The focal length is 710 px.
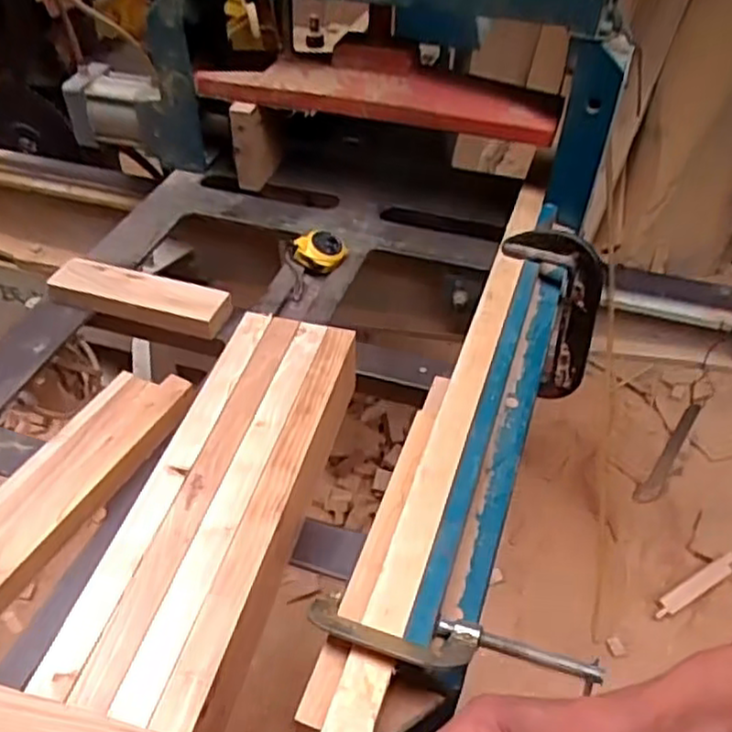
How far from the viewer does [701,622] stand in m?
1.369

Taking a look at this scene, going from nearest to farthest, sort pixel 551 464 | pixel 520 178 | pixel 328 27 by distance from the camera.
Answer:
pixel 520 178
pixel 328 27
pixel 551 464

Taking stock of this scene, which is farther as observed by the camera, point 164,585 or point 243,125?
point 243,125

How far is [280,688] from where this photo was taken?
50.37 inches

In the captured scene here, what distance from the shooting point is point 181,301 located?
2.665 ft

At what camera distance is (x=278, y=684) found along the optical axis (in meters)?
1.281

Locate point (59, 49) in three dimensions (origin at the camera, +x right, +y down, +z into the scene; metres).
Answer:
(-0.514, -0.523, 1.235)

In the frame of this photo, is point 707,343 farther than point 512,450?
Yes

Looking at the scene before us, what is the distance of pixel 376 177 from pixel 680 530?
99.0 cm

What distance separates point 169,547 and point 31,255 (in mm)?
1047

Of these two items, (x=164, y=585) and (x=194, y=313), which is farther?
(x=194, y=313)

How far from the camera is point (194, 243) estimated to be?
4.076ft

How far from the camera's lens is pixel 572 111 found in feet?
2.739

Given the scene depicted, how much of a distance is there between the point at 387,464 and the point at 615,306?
0.714 metres

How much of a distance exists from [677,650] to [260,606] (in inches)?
31.92

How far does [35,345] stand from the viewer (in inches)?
31.10

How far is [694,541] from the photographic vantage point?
1.482 meters

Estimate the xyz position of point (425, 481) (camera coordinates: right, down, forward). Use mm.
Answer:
(51, 101, 604)

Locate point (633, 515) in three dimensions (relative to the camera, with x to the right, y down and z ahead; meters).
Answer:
(0.580, 0.328, 1.527)

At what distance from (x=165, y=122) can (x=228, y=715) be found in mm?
1007

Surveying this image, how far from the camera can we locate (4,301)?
148.1 centimetres

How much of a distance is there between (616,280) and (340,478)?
2.543 feet

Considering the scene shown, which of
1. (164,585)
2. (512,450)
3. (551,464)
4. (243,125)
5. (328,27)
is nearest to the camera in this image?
(164,585)
